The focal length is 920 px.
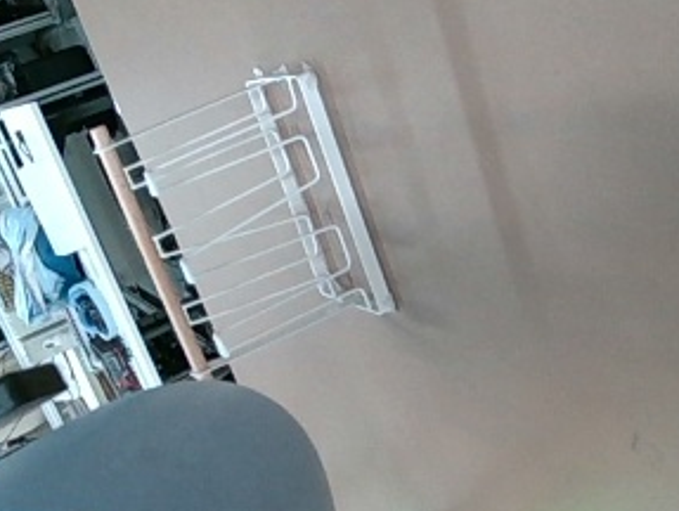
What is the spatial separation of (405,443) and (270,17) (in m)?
0.467

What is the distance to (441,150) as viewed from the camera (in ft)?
2.189

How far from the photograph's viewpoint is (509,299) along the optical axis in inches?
26.28

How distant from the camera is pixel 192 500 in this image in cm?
13.2

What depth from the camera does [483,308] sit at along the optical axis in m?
0.707

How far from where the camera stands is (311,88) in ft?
2.632

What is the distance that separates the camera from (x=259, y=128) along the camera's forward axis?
0.957 m

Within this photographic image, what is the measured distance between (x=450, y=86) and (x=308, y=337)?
0.570 meters

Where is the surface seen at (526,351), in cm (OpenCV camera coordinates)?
(14.0, 7.2, 67.7)

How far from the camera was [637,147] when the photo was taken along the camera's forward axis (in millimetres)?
481

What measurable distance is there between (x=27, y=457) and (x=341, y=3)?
2.007ft

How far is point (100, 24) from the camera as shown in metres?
1.392

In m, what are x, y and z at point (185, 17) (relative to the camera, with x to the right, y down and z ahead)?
(-0.170, -0.263, 1.044)

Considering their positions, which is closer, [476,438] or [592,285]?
[592,285]

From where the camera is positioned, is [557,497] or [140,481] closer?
[140,481]

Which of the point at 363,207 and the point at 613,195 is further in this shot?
the point at 363,207

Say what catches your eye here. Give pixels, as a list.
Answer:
- cup holder [254, 221]

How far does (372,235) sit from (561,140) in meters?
0.325
